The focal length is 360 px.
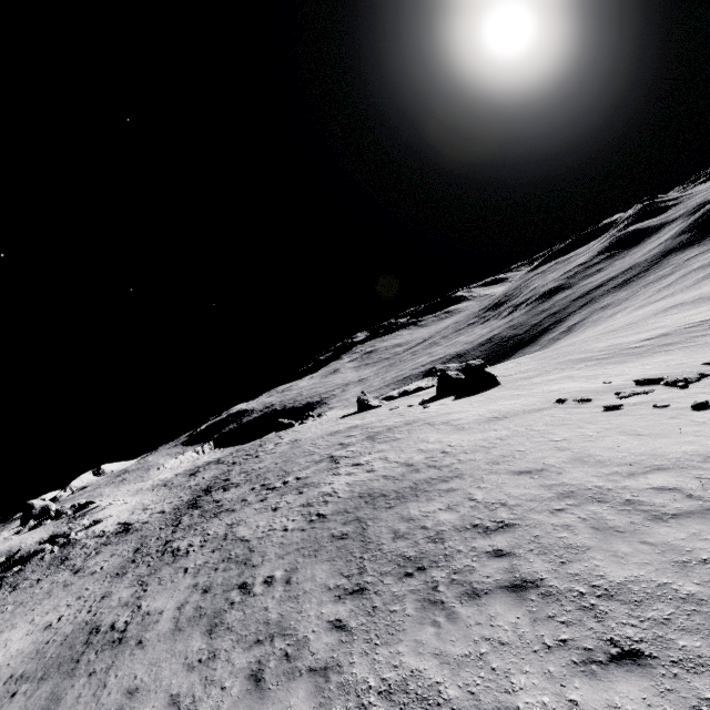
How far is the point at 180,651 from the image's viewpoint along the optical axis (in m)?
10.0

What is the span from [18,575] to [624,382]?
51.2m

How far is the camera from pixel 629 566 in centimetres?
650

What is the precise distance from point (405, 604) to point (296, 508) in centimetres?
1024

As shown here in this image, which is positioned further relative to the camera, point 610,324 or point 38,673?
point 610,324

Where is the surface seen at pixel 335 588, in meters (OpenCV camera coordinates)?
(-0.53, 6.34, 9.64)

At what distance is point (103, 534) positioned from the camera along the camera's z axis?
114 feet

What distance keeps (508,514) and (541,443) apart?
503 centimetres

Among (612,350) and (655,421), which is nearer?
(655,421)

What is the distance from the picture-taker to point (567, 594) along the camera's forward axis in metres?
6.46

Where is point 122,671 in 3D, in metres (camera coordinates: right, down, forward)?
(-6.83, 9.31, 10.44)

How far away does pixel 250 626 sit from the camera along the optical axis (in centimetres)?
970

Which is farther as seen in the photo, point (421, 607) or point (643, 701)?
point (421, 607)

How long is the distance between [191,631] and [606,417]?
16789 millimetres

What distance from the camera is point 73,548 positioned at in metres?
33.7

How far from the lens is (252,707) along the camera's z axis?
700 centimetres

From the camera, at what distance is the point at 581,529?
796 cm

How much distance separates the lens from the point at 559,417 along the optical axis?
645 inches

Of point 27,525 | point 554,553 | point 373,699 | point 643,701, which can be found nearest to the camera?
point 643,701

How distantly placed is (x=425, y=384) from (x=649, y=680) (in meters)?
51.2

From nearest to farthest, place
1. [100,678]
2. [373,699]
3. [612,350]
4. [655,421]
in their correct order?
[373,699]
[100,678]
[655,421]
[612,350]

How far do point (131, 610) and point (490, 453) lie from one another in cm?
1609

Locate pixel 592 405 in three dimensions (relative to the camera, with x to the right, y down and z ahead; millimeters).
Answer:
(11605, 2462, 17312)
